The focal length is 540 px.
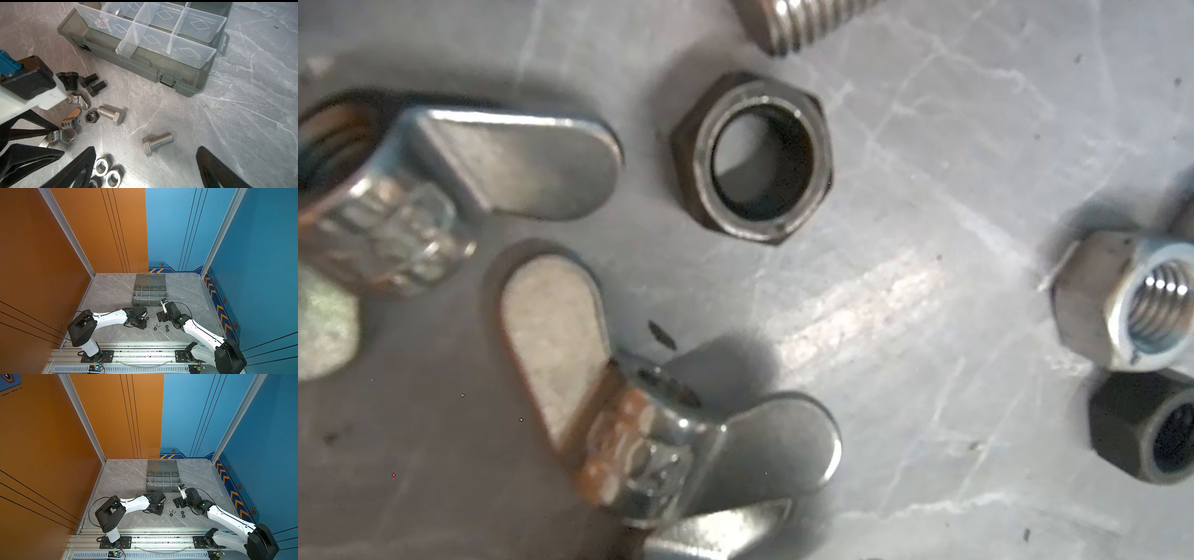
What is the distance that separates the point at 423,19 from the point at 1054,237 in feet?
0.36

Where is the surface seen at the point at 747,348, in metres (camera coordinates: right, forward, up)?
(0.000, 0.094, -0.011)

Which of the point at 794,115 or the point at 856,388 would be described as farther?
the point at 856,388

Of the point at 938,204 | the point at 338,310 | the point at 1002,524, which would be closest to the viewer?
the point at 338,310

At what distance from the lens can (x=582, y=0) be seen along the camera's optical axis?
0.07 meters

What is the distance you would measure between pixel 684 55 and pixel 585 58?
0.01 metres

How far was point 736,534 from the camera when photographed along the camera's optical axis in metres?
0.10

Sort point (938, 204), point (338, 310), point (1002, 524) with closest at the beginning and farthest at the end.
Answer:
point (338, 310)
point (938, 204)
point (1002, 524)

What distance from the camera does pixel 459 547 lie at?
0.09 m

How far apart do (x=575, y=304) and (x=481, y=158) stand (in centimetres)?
2.4

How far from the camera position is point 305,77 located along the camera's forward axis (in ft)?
0.22

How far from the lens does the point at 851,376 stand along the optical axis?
101 mm

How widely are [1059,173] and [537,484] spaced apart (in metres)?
0.11

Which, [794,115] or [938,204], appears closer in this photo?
[794,115]

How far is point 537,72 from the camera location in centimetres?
7.5

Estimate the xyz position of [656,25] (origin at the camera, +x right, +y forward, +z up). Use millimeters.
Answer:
(-13, 78, 34)

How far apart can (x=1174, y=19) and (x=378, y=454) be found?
6.02 inches

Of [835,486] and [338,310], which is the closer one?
[338,310]

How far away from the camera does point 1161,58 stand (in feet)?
0.34

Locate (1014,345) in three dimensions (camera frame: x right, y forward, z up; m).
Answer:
(0.053, 0.110, -0.012)

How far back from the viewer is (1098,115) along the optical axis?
10.3 centimetres

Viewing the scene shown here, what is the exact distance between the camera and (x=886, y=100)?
91mm

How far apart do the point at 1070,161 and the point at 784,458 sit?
0.07 meters
